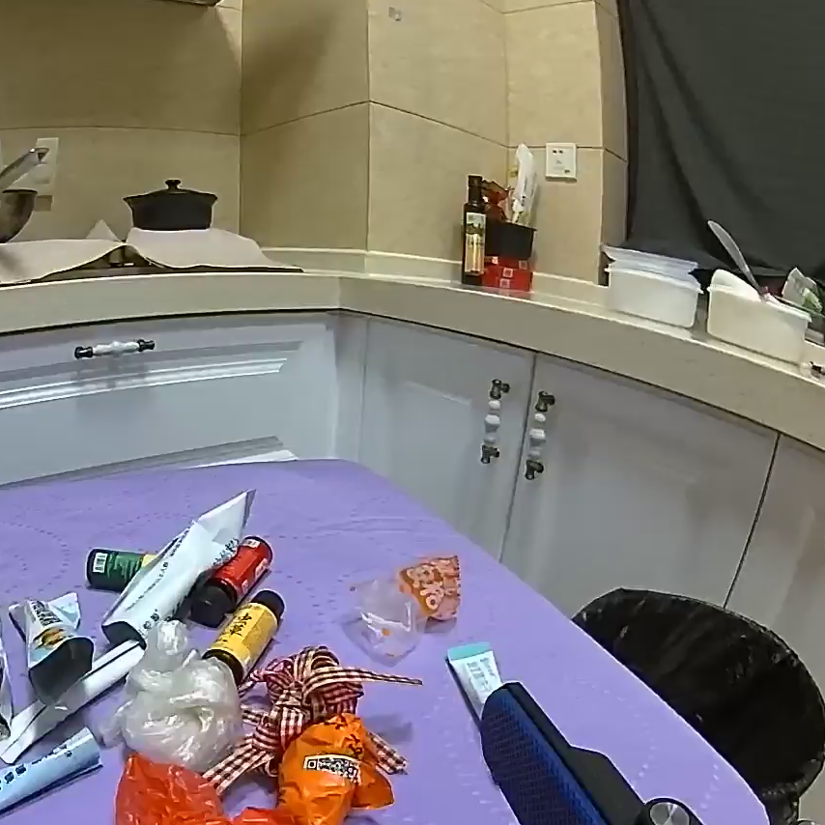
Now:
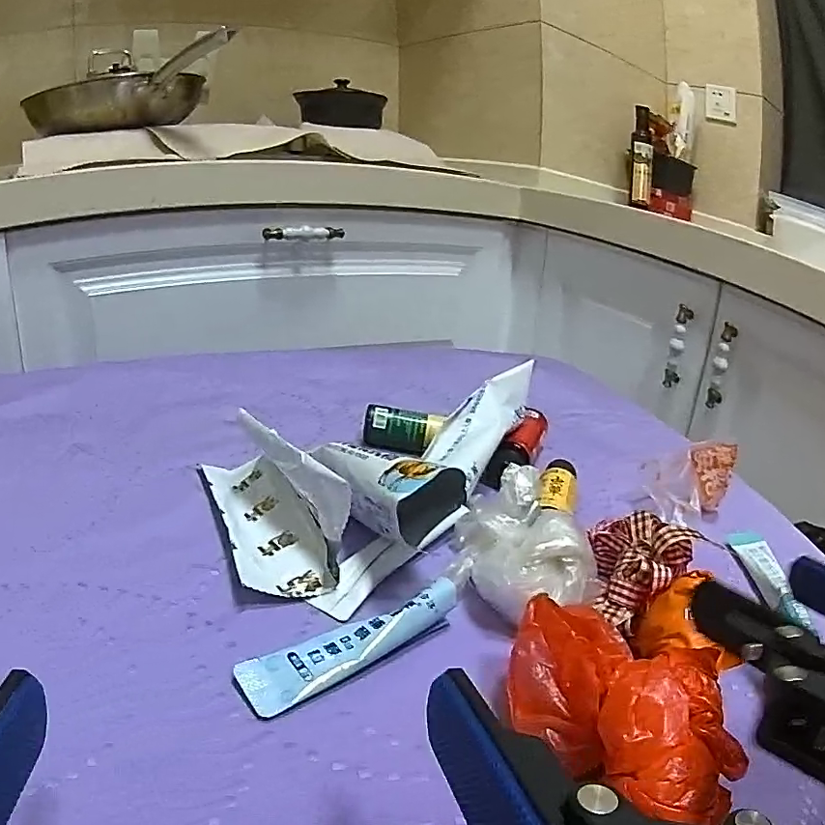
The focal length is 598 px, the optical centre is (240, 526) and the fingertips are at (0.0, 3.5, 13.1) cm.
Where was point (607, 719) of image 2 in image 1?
out of view
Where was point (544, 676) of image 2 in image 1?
[134, 824]
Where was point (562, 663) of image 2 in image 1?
[143, 814]
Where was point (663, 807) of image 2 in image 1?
out of view
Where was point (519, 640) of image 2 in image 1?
[121, 790]
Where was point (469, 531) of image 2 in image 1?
[130, 682]
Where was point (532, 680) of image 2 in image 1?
out of view
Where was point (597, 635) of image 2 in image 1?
[177, 792]
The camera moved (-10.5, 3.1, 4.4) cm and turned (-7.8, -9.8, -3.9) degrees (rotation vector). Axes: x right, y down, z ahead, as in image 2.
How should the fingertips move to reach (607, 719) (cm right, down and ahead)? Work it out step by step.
In image 1: out of view, so can't triangulate
Estimated depth ≈ 13.7 cm
Right of the camera ≈ 10.2 cm
Down from the camera ≈ 5.4 cm
Offset = (right, down, depth) - fingertips = (10.2, 5.4, 13.7) - (0.0, 3.5, 13.1) = (10.2, 1.9, 0.6) cm
Between the fingers? no
